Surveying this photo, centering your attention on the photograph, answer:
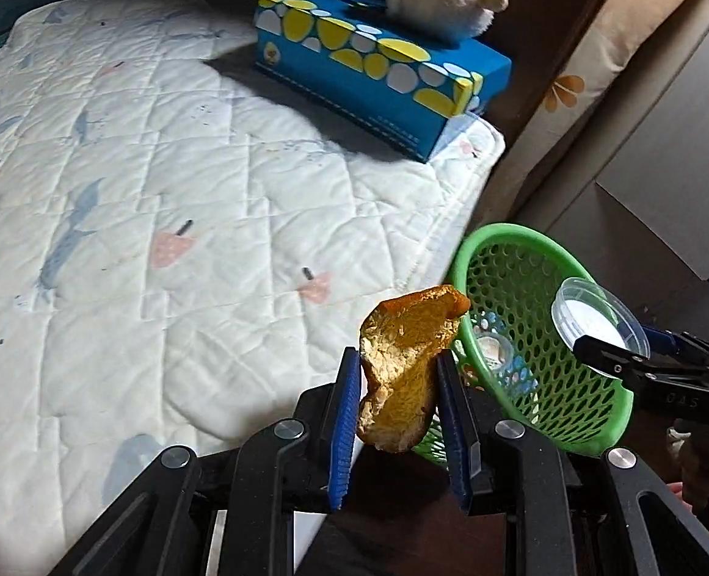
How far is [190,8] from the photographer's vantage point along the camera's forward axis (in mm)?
414

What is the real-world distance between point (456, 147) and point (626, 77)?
58.5 centimetres

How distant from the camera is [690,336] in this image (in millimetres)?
205

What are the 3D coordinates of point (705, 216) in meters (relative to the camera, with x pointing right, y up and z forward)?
(0.660, 0.125, 0.469)

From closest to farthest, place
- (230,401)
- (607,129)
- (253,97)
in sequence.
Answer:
1. (230,401)
2. (253,97)
3. (607,129)

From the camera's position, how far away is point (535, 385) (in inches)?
19.07

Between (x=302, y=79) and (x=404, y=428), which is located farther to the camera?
(x=302, y=79)

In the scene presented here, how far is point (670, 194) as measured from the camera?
49.5 centimetres

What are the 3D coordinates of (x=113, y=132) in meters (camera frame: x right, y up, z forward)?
(-0.205, 0.123, 0.246)

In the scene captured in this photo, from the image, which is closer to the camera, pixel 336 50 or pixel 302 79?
pixel 336 50

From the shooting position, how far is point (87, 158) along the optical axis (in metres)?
0.225

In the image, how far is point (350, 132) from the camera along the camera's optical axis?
1.014 feet

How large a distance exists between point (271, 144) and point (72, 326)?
197mm

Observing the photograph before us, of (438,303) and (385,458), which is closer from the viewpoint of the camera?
(438,303)

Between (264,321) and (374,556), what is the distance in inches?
25.86

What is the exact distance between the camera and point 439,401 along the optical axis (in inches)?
4.24

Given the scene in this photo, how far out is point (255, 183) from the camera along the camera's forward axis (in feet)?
0.824

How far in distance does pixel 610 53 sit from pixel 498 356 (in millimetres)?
578

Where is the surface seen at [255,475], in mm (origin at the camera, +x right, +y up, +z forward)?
(-21, -38, 68)

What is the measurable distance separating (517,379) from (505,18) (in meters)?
0.484

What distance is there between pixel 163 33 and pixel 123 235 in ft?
1.118

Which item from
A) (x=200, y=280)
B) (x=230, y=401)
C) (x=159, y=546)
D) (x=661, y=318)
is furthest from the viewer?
(x=661, y=318)

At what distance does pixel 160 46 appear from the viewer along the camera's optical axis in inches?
13.18
